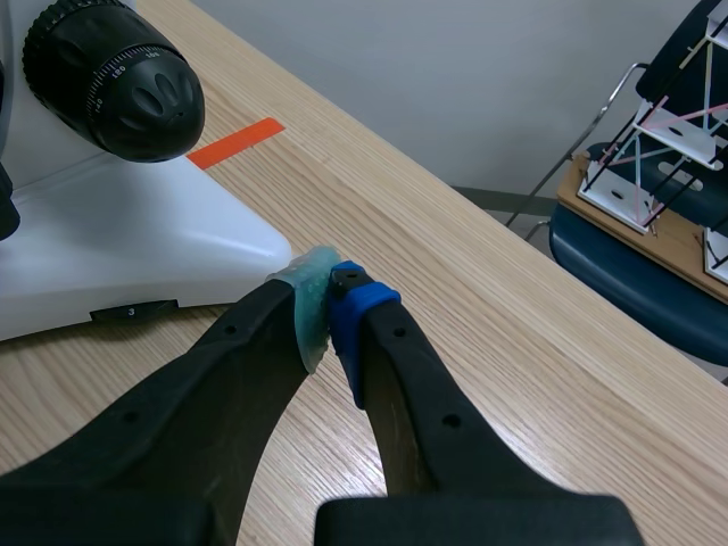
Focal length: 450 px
Q1. how far away is the spot at pixel (133,262) from the camera in this shot
A1. Approx. 22.5 cm.

Q2. The spot at pixel (460,55) is how far from the spot at pixel (619,279)?
A2. Approx. 60.4 cm.

Q3. camera distance: the spot at pixel (148,279) less than the spot at pixel (314,57)? Reply YES or NO.
A3. YES.

